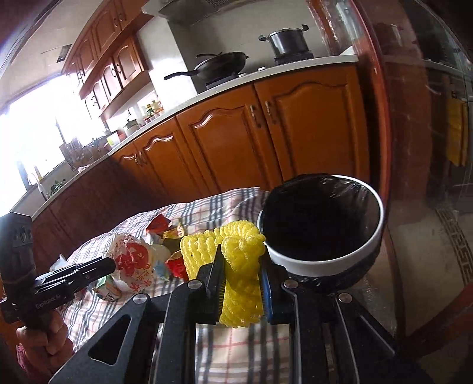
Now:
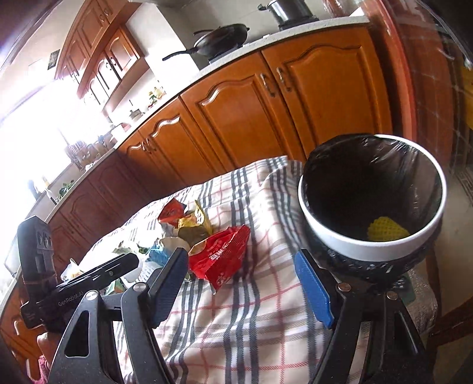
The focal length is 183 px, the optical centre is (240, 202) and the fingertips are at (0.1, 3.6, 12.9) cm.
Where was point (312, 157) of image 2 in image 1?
[276, 191]
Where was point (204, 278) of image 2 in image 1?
[180, 276]
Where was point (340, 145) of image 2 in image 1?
[302, 183]
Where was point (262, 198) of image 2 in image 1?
[231, 222]
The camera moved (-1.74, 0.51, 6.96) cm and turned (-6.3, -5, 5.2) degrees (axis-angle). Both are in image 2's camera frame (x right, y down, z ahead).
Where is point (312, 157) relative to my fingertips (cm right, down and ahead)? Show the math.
Match in image 1: (276, 191)
Lens distortion: too large to triangulate
Depth by eye ~ 24.0 cm
Right of the camera ~ 10.3 cm
Down from the camera ~ -6.4 cm
From the fingertips = (right, down, depth) - fingertips = (10.3, -6.4, 24.0) - (0.1, 3.6, 12.9) = (10.2, -10.0, 11.1) cm
If I closed now, would that point be between the fingertips? no
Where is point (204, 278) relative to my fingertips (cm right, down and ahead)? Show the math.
Match in image 1: (180, 276)
Lens distortion: too large to triangulate
Depth by eye ~ 17.3 cm
Right of the camera ~ -3.7 cm
Down from the camera ~ 7.8 cm
From the fingertips = (right, down, depth) - fingertips = (-3.7, 7.8, 17.3) - (0.1, 3.6, 12.9) = (-3.8, 4.2, 4.4) cm
If I closed now, would that point be between the fingertips? no
